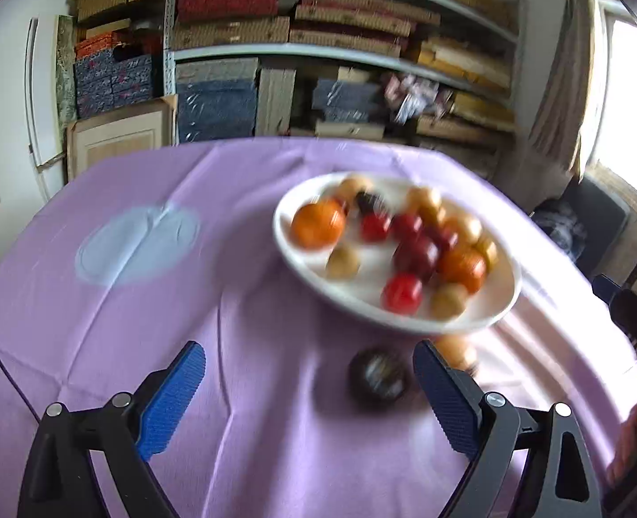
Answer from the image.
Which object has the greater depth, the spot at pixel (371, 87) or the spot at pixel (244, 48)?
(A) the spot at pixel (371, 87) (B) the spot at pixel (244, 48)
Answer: A
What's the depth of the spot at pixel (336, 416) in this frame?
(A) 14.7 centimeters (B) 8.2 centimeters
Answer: A
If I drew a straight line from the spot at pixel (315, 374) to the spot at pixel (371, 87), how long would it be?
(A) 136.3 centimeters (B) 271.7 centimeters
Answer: A
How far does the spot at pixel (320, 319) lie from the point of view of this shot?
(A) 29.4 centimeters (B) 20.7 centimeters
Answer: B
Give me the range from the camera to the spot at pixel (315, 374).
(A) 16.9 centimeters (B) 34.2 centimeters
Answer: A
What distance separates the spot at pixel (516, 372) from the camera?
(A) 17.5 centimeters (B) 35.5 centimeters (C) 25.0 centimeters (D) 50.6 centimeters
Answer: A
